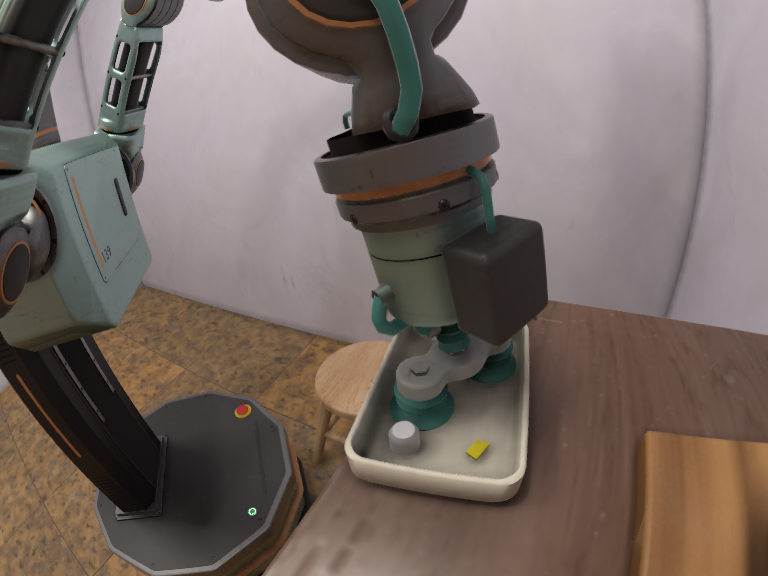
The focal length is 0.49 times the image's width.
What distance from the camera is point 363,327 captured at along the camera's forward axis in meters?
1.440

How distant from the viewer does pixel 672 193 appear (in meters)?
0.718

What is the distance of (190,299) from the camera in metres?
1.999

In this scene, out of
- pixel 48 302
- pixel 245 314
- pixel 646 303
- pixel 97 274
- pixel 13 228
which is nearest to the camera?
pixel 13 228

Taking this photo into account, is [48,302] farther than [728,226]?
No

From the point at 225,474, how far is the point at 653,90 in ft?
4.376

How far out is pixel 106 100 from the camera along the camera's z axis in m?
0.506

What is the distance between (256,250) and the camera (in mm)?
1500

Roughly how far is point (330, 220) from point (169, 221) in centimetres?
106.3

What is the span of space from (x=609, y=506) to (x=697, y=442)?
0.051 meters

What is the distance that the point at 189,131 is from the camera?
1335 mm

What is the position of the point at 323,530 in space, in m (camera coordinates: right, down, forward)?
(-0.025, 0.100, 0.129)

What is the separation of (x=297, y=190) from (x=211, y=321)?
93.7 centimetres

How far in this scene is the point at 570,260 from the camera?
0.943m

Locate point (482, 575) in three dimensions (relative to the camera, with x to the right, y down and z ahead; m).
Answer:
(0.036, 0.106, 0.106)

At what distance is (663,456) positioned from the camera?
0.116 meters

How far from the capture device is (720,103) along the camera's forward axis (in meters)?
0.496

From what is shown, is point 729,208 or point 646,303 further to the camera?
point 646,303

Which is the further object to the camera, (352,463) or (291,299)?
(291,299)

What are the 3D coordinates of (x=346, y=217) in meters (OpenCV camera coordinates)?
(-0.013, -0.025, 0.131)

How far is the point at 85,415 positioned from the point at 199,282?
1452 millimetres

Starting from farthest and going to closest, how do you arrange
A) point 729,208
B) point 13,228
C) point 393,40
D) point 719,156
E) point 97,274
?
point 719,156
point 729,208
point 97,274
point 13,228
point 393,40

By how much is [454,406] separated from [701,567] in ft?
0.457
